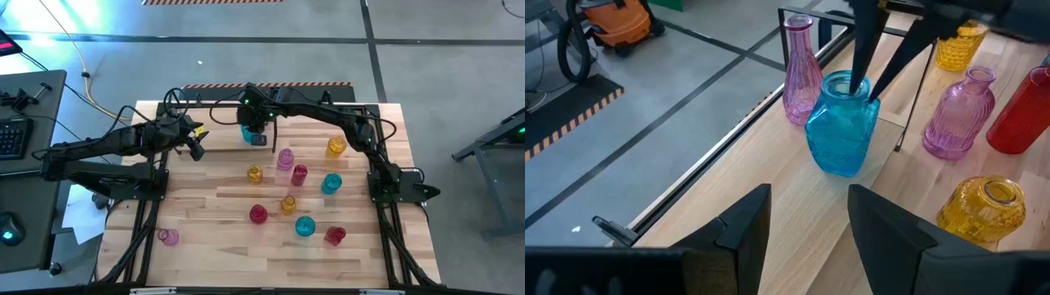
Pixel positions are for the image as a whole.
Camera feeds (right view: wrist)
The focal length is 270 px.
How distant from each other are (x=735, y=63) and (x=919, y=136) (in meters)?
1.931

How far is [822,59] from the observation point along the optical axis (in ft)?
1.797

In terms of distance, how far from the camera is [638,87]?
2066mm

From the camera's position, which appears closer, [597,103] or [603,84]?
[597,103]

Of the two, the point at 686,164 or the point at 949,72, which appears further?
the point at 686,164

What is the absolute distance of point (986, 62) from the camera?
0.501m

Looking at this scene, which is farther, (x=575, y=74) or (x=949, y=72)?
(x=575, y=74)

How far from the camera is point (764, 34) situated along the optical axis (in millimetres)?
2348

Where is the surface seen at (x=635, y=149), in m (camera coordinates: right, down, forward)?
(-0.961, 0.000, 1.658)

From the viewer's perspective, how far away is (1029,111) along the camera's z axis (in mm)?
322

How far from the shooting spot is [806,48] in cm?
32.0

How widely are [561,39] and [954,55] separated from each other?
9.162 ft

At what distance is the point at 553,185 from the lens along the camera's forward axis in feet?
5.090

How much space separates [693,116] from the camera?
5.864 feet

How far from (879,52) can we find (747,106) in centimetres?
130.9

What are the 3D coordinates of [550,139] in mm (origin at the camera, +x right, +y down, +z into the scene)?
(-1641, -68, 1803)

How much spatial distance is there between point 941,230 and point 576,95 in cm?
270.4
